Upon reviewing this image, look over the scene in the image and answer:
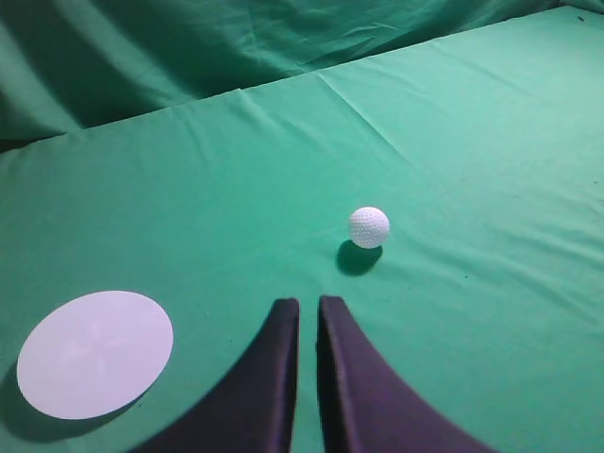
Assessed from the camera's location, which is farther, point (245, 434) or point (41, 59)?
point (41, 59)

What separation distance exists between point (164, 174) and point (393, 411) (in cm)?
55.2

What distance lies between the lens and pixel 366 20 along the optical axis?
80.2 cm

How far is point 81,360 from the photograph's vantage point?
1.241ft

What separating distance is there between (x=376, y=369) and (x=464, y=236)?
400 mm

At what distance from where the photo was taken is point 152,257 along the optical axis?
1.552 ft

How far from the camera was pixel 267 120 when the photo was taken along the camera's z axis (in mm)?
663

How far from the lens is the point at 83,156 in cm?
63.3

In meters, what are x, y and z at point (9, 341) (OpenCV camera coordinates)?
(-0.255, 0.114, 0.409)

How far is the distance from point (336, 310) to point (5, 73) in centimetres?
67.5

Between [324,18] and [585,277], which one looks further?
[324,18]

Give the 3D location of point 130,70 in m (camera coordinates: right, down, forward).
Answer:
(-0.254, -0.208, 0.693)

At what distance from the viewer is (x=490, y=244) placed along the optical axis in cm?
44.4

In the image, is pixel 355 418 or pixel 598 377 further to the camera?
pixel 598 377

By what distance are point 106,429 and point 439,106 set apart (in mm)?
548

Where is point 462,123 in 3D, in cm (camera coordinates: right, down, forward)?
(21.1, -11.5, 61.1)

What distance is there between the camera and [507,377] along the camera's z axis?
343 millimetres

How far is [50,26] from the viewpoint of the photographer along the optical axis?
2.040 ft

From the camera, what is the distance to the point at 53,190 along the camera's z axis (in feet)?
1.903

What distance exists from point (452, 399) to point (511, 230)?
0.637 feet

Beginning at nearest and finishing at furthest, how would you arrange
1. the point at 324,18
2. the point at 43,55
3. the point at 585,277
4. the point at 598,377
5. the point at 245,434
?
the point at 245,434
the point at 598,377
the point at 585,277
the point at 43,55
the point at 324,18

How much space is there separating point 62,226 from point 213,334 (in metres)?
0.248

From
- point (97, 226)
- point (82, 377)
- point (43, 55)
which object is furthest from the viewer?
point (43, 55)
